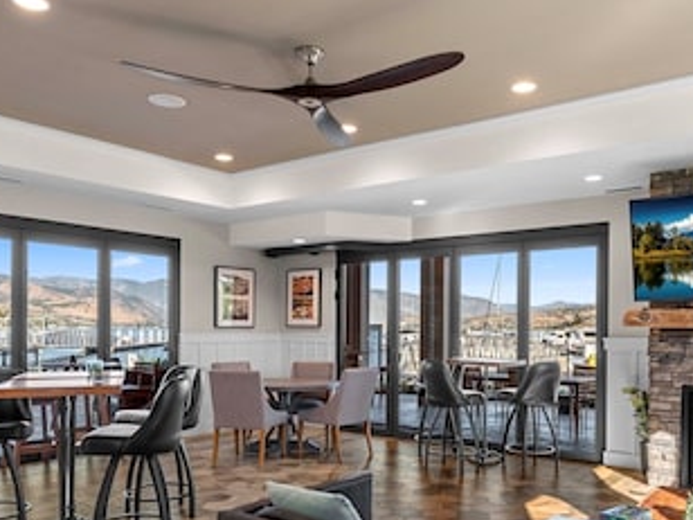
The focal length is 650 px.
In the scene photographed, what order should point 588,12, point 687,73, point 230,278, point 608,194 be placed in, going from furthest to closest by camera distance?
point 230,278 → point 608,194 → point 687,73 → point 588,12

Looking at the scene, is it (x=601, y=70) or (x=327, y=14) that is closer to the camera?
(x=327, y=14)

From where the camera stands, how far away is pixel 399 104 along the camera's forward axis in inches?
183

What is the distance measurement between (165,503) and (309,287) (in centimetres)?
512

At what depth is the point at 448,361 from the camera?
253 inches

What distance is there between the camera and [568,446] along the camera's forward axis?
615cm

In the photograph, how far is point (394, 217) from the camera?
732cm

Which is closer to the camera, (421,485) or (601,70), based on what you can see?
(601,70)

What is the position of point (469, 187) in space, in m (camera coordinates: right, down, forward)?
(1.10, -0.61, 5.77)

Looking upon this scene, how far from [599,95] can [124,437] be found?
360 cm

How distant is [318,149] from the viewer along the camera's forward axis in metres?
5.89

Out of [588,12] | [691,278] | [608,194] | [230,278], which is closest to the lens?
[588,12]

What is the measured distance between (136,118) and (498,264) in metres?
3.72

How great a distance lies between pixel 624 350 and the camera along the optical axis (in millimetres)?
5674

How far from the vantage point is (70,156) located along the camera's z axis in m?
5.69

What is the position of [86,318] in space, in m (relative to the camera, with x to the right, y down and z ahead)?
(-2.60, 0.63, 6.78)

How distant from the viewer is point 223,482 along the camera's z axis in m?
5.16

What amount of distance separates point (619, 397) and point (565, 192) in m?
1.94

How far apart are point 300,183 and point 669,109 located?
336cm

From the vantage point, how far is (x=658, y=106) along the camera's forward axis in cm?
421

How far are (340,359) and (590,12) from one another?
18.4 feet

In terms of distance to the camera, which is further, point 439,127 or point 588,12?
point 439,127

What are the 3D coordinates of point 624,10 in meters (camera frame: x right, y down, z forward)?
(1.35, -1.19, 3.18)
